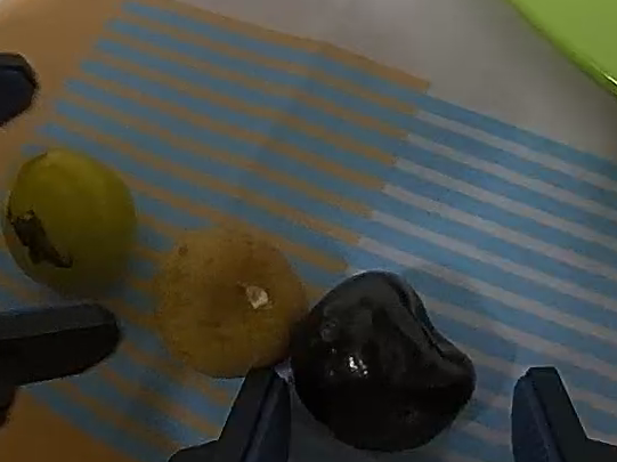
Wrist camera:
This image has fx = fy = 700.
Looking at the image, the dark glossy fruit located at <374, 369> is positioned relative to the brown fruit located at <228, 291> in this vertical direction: down.
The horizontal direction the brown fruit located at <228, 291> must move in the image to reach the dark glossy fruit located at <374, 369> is right.
